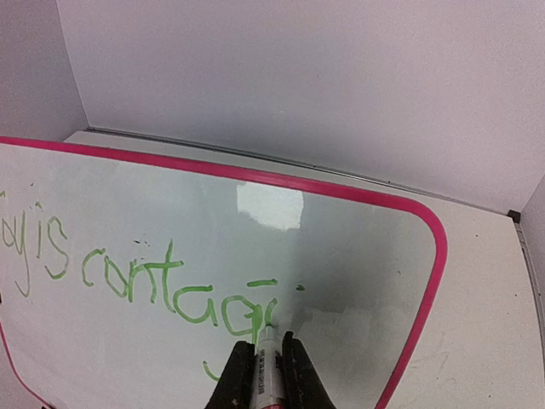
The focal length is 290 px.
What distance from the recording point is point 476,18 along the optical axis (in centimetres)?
29.9

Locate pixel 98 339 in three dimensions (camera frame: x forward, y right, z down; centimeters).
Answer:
(16.5, -11.5, 9.1)

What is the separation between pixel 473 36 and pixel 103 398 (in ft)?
2.049

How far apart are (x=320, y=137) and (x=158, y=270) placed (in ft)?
1.528

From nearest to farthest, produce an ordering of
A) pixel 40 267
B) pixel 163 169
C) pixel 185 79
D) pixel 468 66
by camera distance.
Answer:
pixel 163 169
pixel 40 267
pixel 468 66
pixel 185 79

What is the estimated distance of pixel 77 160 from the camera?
0.499 ft

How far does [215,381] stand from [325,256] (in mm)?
99

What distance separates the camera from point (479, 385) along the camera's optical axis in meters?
0.247

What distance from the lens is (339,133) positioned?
528mm

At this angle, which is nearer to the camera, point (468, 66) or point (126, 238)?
point (126, 238)

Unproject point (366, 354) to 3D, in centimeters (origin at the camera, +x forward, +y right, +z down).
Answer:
(12.9, 5.0, 7.4)

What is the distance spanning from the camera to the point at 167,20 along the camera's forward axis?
482 mm

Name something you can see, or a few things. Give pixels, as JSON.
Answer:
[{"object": "marker", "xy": [267, 339]}]

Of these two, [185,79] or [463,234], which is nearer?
[463,234]

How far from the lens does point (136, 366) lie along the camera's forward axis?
16.0 cm

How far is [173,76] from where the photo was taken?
22.37 inches

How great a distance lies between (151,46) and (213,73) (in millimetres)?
162

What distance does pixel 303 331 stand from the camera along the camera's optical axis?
134 mm
